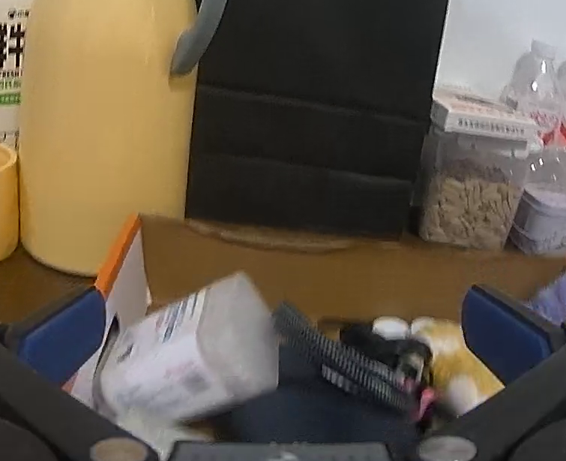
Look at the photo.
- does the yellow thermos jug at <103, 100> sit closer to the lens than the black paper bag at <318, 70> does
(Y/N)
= Y
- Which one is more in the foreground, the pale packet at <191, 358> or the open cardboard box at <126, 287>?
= pale packet
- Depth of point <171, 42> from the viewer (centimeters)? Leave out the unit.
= 36.4
